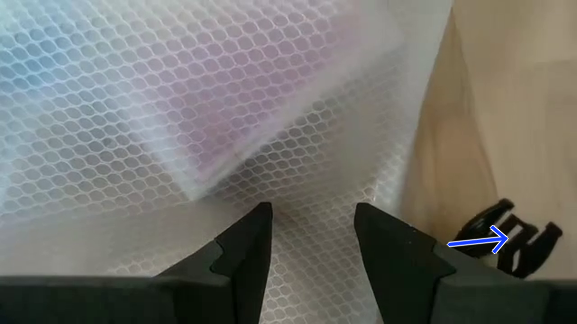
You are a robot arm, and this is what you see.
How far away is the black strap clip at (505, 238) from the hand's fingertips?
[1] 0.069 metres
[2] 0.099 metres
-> 1
